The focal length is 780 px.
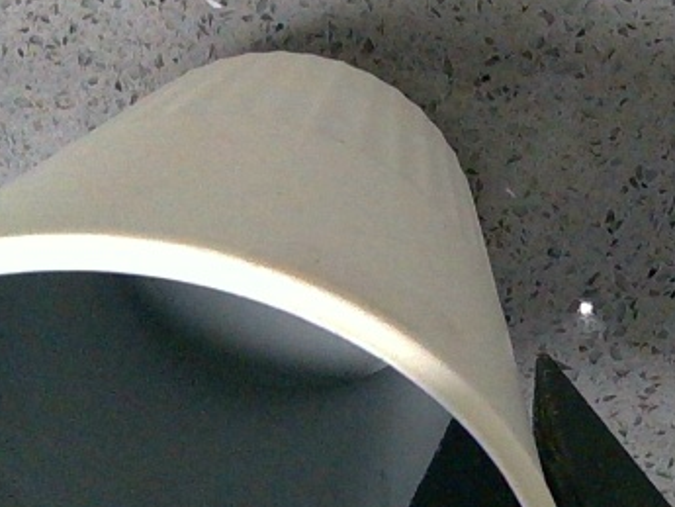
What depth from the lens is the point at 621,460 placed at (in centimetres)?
7.6

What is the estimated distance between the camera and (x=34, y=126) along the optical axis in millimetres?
184

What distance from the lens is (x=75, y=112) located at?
18.0 centimetres

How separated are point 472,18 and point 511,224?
0.041 meters

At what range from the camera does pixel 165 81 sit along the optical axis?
0.170 meters

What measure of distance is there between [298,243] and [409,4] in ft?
0.315

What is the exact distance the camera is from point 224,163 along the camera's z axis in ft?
0.267

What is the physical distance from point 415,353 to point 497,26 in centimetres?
10.0

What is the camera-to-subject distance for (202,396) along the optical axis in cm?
15.6

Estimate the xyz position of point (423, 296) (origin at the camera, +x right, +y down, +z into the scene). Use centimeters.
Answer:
(0.8, 0.4, 7.1)

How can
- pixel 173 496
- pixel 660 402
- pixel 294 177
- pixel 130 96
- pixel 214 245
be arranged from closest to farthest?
pixel 214 245
pixel 294 177
pixel 173 496
pixel 660 402
pixel 130 96

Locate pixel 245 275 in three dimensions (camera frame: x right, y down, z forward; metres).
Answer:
(-0.007, 0.002, 0.062)

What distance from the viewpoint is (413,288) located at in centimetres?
7.1

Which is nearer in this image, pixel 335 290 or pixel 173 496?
pixel 335 290

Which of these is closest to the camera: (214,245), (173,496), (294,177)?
(214,245)

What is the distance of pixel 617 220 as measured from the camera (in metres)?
0.147

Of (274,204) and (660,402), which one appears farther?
(660,402)

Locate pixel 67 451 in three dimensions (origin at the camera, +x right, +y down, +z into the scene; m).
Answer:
(-0.040, 0.029, 0.124)

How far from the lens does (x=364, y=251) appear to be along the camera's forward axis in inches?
2.85

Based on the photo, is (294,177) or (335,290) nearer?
(335,290)

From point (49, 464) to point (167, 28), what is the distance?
9.1 cm

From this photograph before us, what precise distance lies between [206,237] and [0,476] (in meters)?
0.068
